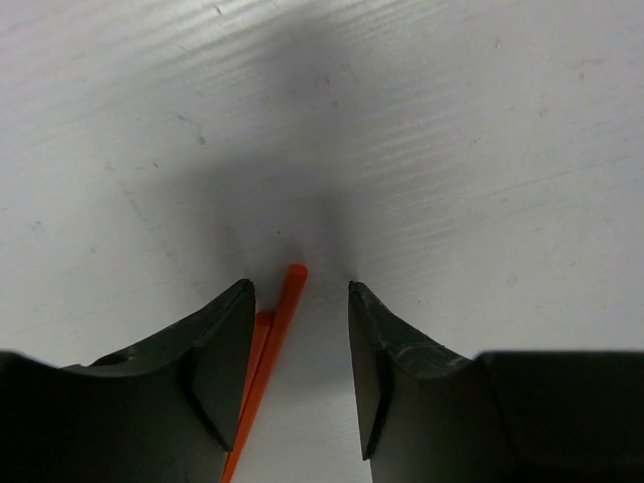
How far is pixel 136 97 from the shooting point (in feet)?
0.39

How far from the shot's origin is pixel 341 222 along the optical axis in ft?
0.46

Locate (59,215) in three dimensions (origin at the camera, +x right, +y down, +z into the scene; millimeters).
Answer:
(-88, -10, 135)

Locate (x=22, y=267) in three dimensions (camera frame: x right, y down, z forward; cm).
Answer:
(-10.7, 0.8, 14.4)

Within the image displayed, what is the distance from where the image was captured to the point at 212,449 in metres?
0.09

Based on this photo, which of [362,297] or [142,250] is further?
[142,250]

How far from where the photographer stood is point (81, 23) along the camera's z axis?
10.9 centimetres

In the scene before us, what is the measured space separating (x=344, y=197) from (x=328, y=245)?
0.062 ft

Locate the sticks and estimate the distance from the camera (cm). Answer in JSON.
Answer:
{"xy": [274, 326], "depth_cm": 15.8}

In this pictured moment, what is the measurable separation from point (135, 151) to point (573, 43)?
5.41 inches

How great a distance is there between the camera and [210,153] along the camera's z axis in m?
0.13

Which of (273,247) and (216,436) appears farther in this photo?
(273,247)

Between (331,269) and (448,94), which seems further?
(331,269)

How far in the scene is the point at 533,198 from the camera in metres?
0.14

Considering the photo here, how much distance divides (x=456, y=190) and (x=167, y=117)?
97 mm

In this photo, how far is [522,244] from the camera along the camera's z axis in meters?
0.15

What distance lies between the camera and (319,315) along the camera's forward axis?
15.8cm

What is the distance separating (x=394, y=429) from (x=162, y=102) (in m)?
0.11
